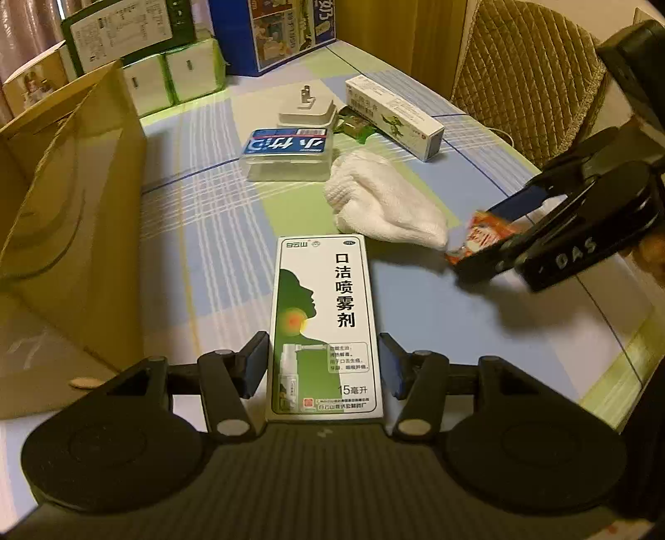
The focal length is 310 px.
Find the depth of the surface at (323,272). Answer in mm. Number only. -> 172
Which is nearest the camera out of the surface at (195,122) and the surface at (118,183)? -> surface at (118,183)
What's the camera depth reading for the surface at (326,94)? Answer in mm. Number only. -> 399
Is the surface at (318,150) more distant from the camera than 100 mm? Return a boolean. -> True
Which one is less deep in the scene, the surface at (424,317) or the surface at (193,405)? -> surface at (193,405)
